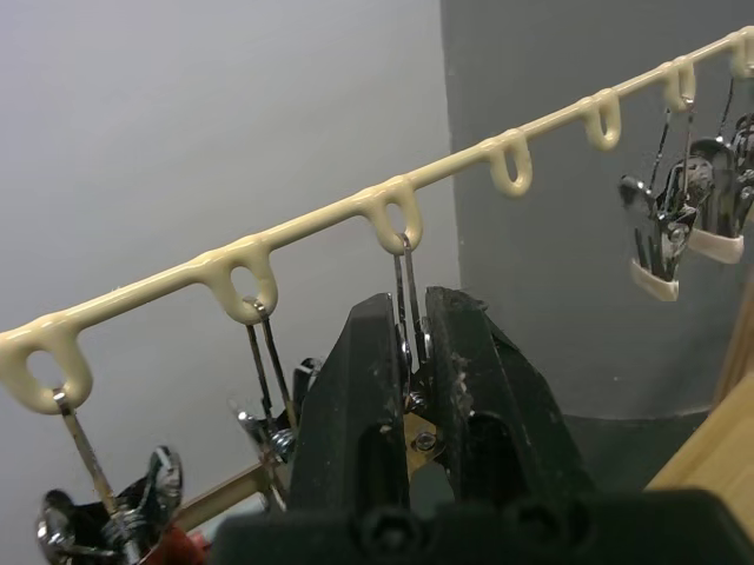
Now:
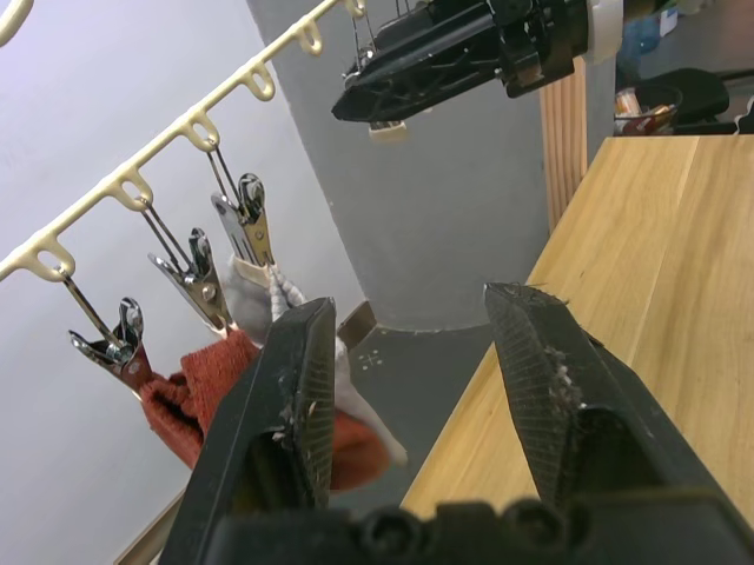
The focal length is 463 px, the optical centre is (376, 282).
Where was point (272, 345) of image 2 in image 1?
on the gripper
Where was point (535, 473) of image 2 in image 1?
on the gripper
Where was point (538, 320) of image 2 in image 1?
on the gripper
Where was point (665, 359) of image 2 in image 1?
out of view
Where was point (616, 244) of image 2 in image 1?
out of view
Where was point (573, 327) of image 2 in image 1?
on the gripper
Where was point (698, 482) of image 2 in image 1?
on the gripper
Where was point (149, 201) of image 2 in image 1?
moved
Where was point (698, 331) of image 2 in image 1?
out of view
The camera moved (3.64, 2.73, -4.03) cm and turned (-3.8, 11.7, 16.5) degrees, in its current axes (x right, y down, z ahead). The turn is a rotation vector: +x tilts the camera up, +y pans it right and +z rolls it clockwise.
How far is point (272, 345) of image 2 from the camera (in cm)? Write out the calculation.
Same point in image 1: it moves with the camera, so can't triangulate
Depth ≈ 7.7 cm
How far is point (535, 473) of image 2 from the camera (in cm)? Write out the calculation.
Same point in image 1: it moves with the camera, so can't triangulate
Depth ≈ 8.0 cm
